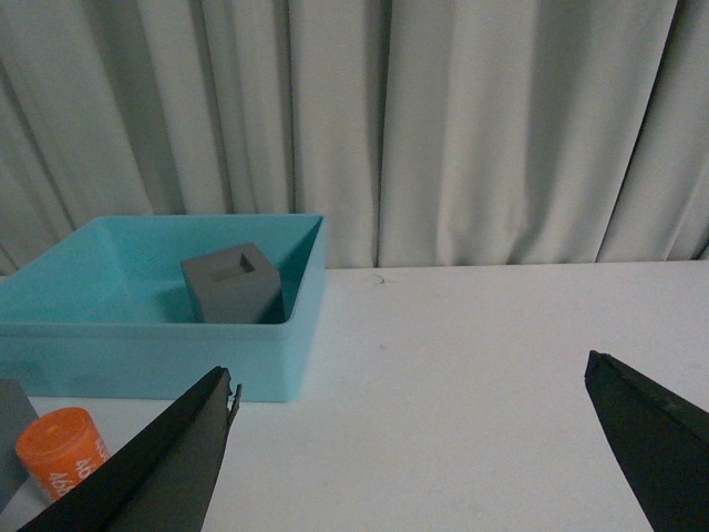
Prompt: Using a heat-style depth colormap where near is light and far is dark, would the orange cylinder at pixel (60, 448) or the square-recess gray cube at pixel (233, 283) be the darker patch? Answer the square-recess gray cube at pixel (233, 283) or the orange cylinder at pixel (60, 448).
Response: the square-recess gray cube

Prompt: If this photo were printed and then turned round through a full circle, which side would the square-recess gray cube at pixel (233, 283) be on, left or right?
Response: left

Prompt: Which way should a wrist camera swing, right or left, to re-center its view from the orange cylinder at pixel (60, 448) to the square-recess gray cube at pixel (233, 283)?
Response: right

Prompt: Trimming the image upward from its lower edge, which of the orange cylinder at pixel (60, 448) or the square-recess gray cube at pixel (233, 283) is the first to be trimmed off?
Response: the orange cylinder

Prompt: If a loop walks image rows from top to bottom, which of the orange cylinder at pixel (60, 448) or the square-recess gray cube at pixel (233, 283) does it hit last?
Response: the orange cylinder

